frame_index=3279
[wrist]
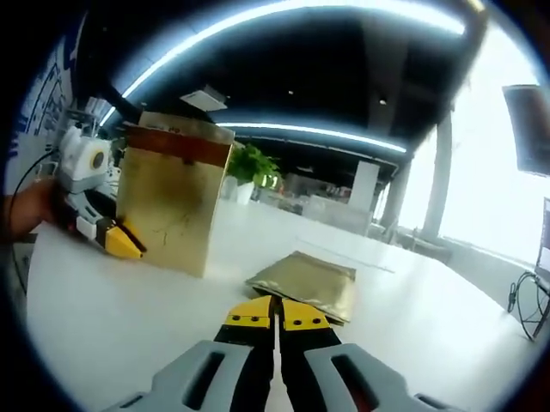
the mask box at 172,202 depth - 6.4 in
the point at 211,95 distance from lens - 123.6 in
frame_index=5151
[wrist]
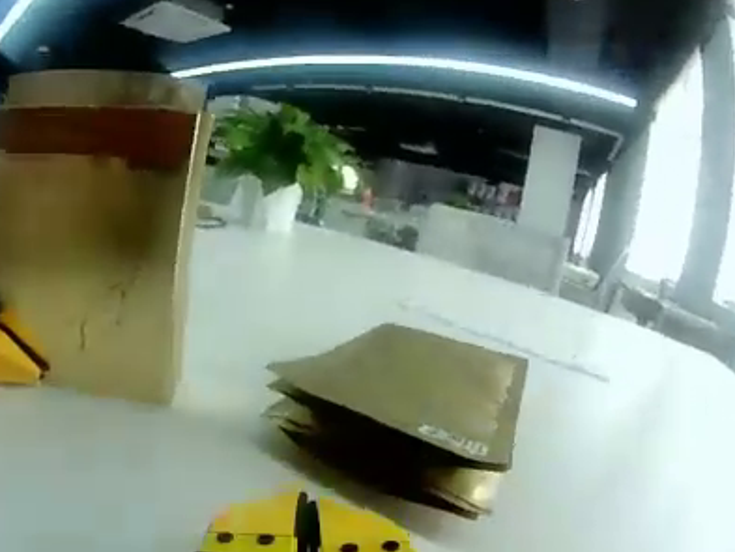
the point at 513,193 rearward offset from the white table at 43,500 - 216.6 in
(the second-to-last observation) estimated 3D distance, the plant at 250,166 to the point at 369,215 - 30.5 in
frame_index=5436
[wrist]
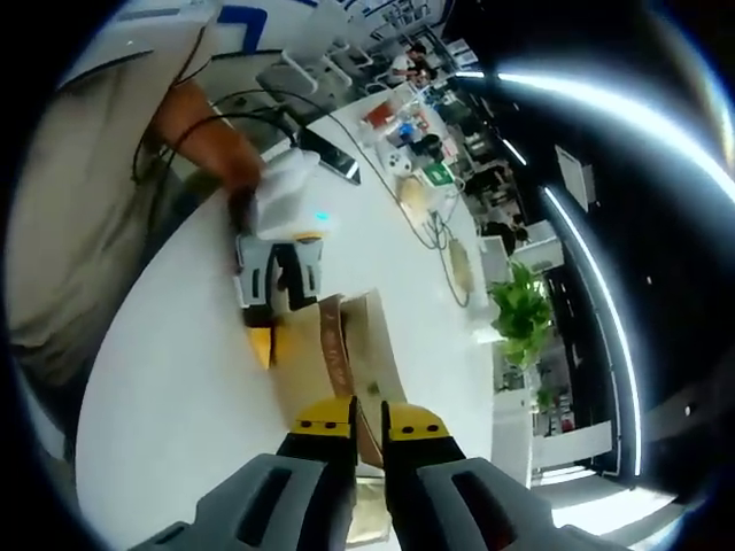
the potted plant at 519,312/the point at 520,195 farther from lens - The point at 520,195
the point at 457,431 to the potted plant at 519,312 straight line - 16.8 in
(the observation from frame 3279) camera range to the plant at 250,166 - 34.1 in
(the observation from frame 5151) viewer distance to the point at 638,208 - 133.5 in
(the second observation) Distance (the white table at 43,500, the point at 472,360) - 10.6 in
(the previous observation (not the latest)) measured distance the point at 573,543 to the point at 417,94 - 215.7 in
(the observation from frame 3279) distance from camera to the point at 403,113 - 94.3 in
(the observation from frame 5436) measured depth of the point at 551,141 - 121.5 in
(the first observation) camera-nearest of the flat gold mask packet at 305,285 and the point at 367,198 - The flat gold mask packet at 305,285
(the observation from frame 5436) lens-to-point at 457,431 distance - 22.3 in
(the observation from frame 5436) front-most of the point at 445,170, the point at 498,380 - The point at 445,170
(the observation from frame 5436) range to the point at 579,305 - 163.9 in
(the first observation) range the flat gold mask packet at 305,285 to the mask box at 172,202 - 6.8 in
